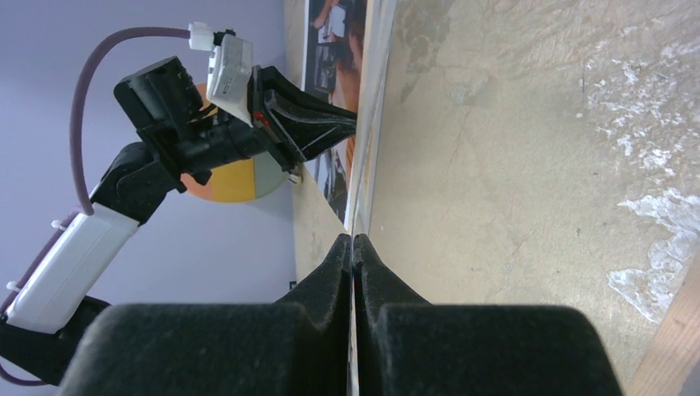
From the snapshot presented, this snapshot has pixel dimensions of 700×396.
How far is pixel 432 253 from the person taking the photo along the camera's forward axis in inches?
12.50

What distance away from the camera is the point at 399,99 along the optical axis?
13.73 inches

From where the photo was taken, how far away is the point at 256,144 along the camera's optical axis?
1.241 feet

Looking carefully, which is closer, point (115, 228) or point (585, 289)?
point (585, 289)

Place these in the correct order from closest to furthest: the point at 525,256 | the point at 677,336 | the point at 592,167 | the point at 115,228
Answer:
the point at 677,336, the point at 592,167, the point at 525,256, the point at 115,228

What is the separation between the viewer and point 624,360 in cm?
17.1

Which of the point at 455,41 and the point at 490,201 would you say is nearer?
the point at 490,201

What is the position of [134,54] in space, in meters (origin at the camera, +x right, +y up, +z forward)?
(-0.459, 0.309, 0.733)

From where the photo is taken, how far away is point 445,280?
0.993ft

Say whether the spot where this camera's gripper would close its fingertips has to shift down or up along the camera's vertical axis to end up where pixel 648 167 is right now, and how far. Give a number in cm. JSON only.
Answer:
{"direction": "up", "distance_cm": 3.1}

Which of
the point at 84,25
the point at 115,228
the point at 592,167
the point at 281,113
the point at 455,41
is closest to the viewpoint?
the point at 592,167

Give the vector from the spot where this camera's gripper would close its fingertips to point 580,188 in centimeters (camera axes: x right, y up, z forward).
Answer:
(11.8, 2.3, 3.5)

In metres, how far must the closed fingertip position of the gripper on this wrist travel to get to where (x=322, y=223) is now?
0.482

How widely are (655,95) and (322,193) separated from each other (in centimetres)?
50.4

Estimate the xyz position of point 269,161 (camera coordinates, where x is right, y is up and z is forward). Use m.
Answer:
(-0.170, 0.083, 0.697)

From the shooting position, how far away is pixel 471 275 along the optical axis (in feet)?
0.886

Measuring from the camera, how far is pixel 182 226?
0.801 metres

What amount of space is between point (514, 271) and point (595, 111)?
0.347 feet

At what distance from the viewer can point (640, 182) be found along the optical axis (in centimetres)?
15.8

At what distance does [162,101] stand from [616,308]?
0.390 meters

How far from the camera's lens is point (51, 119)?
2.272 feet

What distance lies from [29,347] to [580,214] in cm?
54.8

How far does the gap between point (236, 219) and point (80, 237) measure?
1.536 feet

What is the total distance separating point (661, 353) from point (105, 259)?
0.481 m

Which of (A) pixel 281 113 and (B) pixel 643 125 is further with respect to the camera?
(A) pixel 281 113

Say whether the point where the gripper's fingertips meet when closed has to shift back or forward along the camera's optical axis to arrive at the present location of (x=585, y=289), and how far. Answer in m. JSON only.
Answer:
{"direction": "forward", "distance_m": 0.037}

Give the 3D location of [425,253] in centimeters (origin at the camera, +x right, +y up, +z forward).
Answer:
(6.3, -4.5, 32.7)
